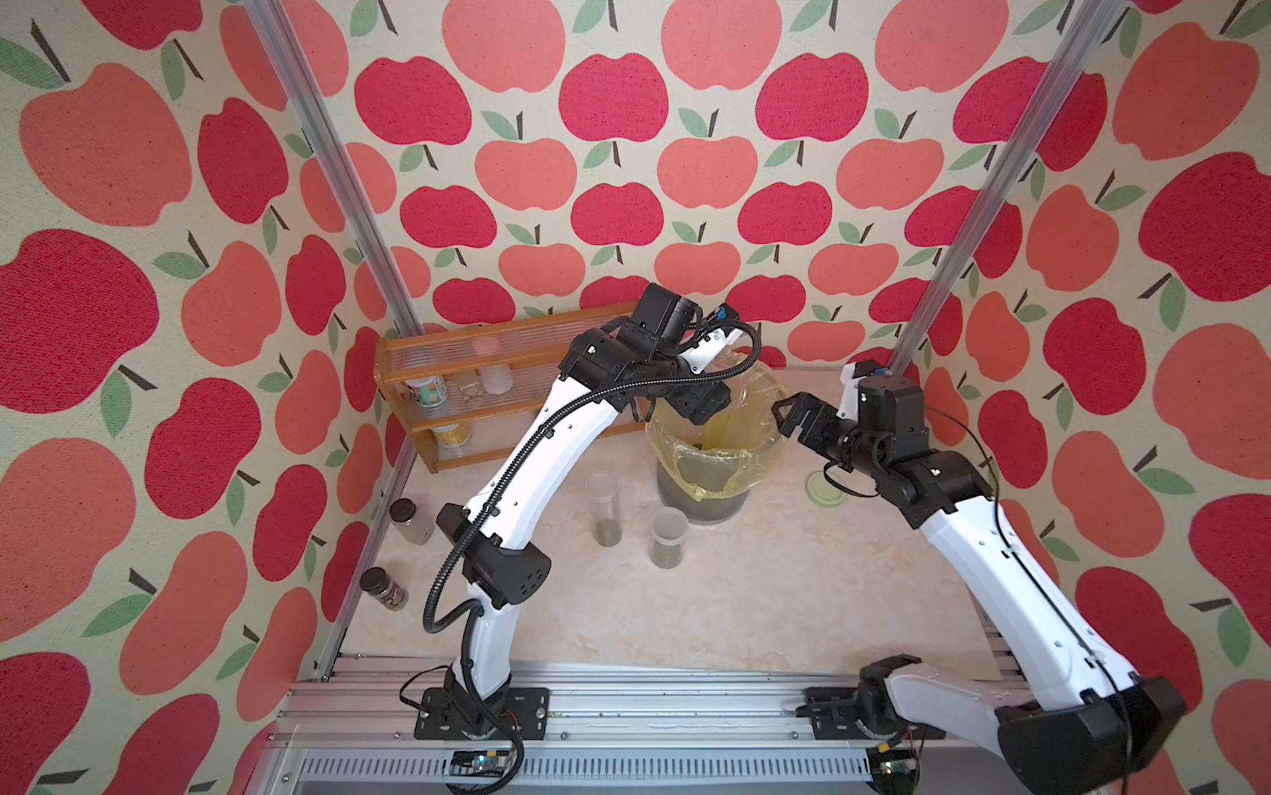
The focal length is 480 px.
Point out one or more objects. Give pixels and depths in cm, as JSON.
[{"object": "short clear jar with beans", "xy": [668, 538], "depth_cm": 82.7}, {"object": "yellow can on shelf", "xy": [451, 440], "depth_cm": 104.4}, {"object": "white bottle on shelf", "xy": [496, 376], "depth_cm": 96.7}, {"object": "white printed cup on shelf", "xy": [428, 392], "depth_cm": 93.0}]
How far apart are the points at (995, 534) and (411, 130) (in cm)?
102.7
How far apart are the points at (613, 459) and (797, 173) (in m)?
0.671
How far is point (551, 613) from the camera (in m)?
0.855
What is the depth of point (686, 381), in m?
0.623
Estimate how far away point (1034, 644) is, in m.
0.419
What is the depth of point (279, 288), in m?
0.744
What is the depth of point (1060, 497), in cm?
77.8
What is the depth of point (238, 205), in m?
0.664
